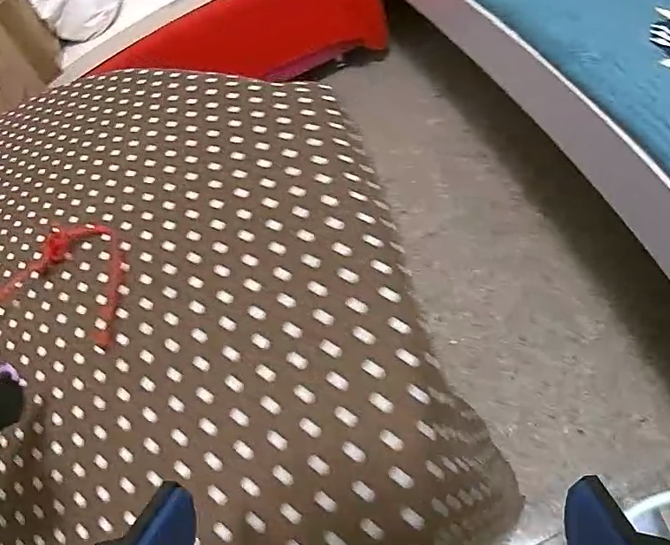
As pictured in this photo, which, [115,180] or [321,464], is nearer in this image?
[321,464]

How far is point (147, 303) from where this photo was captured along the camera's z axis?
0.21 metres

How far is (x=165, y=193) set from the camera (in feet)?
0.79

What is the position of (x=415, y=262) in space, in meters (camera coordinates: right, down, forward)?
(0.151, -0.020, 1.023)

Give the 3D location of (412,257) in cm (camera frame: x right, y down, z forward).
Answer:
(14.6, -3.0, 103.1)

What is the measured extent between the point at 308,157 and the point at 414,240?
0.84m

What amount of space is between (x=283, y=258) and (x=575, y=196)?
0.95m

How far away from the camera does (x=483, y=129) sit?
1157 millimetres

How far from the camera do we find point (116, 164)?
26.9 cm

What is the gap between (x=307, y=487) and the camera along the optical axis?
0.15m

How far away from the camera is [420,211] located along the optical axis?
1.08 meters

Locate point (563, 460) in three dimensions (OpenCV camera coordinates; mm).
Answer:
(352, 286, 756)

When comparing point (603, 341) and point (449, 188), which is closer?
point (603, 341)

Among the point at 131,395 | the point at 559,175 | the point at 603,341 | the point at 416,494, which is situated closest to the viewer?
the point at 416,494

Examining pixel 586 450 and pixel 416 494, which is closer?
pixel 416 494

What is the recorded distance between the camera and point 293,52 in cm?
127.8

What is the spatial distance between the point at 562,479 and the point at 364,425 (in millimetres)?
724

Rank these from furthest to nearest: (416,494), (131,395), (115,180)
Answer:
(115,180)
(131,395)
(416,494)

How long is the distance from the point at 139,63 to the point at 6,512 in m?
1.17

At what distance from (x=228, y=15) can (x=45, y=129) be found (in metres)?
0.95

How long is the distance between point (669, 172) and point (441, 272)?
524 mm

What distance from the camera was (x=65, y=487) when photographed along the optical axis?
17.6 cm

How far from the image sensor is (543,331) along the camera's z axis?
34.62 inches
